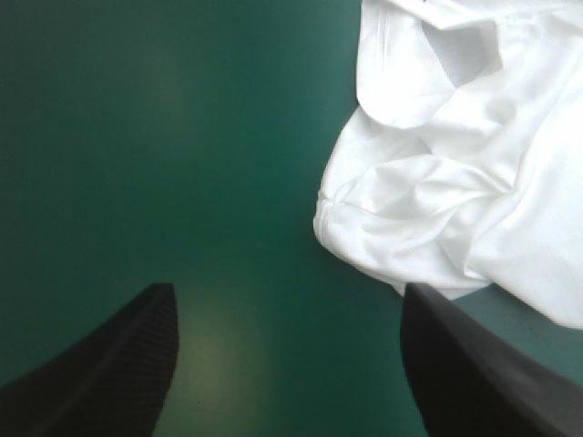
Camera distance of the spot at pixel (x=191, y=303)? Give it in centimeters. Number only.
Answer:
33.2
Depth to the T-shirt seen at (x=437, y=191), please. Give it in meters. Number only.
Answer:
0.302
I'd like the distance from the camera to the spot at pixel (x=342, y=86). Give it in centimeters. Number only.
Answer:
32.6
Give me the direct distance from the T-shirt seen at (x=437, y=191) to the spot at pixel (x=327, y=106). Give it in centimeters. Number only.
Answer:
9.7
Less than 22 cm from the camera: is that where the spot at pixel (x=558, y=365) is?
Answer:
no
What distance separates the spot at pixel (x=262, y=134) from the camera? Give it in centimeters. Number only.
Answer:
33.4
